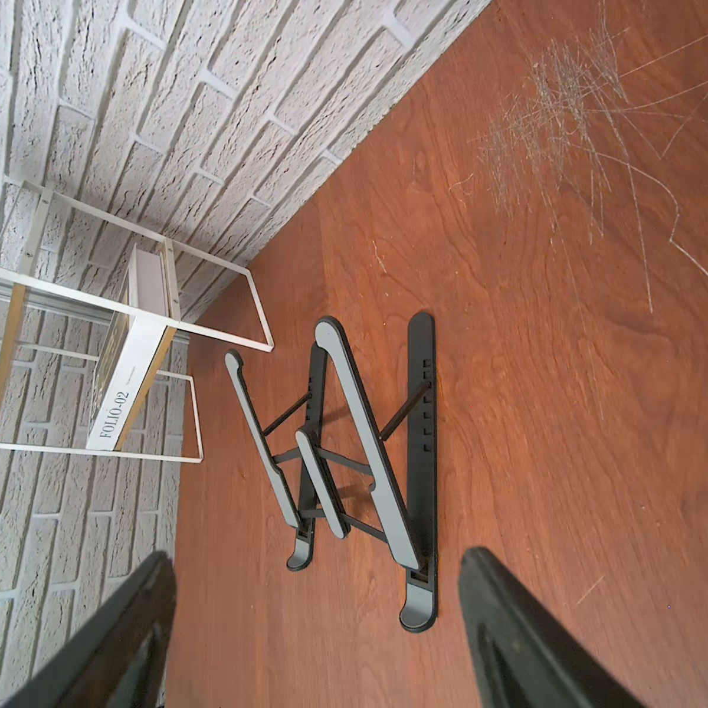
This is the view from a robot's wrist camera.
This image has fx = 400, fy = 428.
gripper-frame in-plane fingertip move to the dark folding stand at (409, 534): Right: 7 cm, then down: 19 cm
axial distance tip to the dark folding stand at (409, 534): 17 cm
